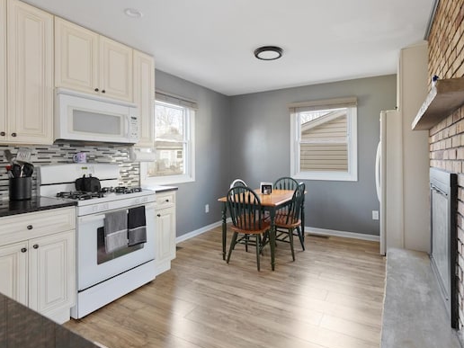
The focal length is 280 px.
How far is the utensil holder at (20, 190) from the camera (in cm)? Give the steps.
Edges: (20, 176), (20, 201)
Physical size ≈ 18.7 cm
Apparent size = 201 - 176 = 25 px
Depth = focal length · physical size / apparent size = 280 · 18.7 / 25 = 209.4 cm
